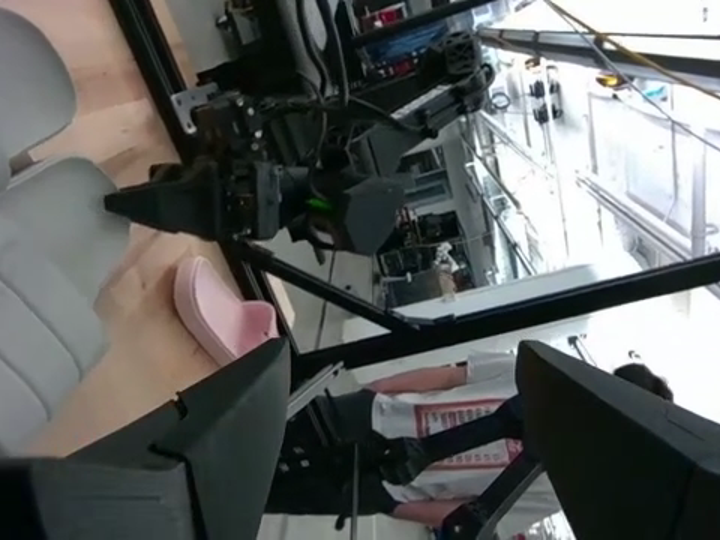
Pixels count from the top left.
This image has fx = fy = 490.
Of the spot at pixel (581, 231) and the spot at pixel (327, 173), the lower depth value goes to the spot at pixel (327, 173).
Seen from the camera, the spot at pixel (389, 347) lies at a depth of 76.5 cm.
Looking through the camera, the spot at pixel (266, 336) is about 64.1 cm away.
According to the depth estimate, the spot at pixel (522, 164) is 490.9 cm from the camera.
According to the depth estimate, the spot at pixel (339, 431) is 92.3 cm from the camera.
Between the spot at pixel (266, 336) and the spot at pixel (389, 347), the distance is 21.2 cm.
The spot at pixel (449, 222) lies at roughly 498.3 cm from the camera.
